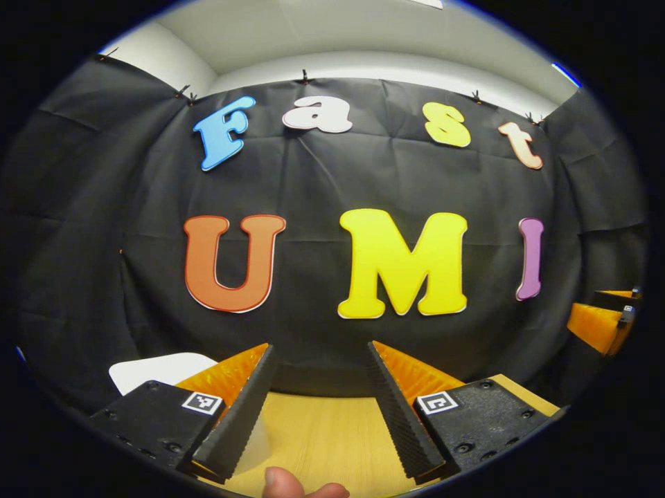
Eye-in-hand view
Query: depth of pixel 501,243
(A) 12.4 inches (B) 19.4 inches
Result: (B) 19.4 inches
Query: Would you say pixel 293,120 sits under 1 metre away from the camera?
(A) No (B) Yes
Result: (B) Yes
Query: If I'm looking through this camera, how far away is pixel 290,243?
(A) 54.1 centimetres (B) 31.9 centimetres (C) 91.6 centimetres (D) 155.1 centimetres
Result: (A) 54.1 centimetres
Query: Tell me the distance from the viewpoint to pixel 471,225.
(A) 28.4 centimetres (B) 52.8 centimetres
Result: (B) 52.8 centimetres
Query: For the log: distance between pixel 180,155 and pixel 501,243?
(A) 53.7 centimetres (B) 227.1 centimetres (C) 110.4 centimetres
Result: (C) 110.4 centimetres
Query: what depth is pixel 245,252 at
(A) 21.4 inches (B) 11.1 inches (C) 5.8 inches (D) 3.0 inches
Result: (A) 21.4 inches
